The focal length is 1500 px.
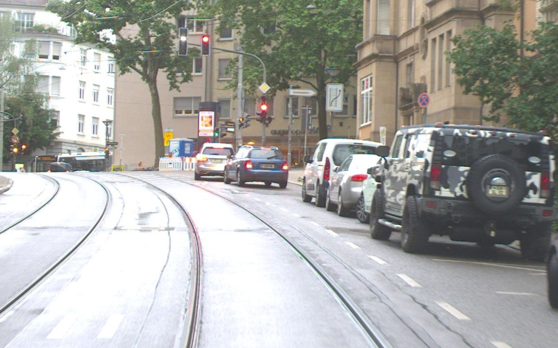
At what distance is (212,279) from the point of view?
16.4m

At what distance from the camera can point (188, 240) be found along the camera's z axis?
22224 mm

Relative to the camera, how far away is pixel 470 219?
2150 cm

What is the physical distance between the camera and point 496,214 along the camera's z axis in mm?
21477

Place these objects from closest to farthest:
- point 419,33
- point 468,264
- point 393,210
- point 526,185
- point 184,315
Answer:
point 184,315 < point 468,264 < point 526,185 < point 393,210 < point 419,33

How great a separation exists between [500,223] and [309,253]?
10.5ft

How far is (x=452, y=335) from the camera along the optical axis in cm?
1222

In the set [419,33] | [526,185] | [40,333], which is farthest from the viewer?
[419,33]

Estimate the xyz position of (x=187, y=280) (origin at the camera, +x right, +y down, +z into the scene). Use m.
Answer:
(-0.98, 1.14, 16.10)

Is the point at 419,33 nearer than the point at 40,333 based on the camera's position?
No

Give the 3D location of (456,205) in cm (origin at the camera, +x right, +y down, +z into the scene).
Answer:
(254, 44, 2148)

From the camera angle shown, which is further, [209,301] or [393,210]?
[393,210]

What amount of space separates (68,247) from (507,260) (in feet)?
20.1

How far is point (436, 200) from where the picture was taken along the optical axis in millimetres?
21456

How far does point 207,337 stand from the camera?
38.3 feet

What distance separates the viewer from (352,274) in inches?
678

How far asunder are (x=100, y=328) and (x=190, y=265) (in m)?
5.90

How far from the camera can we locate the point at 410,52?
64.3 m

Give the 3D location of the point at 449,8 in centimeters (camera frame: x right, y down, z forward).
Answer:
(614, -594, 5406)

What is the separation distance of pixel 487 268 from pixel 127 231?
697cm

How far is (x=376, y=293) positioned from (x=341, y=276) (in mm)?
1877

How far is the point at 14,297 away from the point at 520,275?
22.6 feet

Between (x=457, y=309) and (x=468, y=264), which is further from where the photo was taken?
(x=468, y=264)
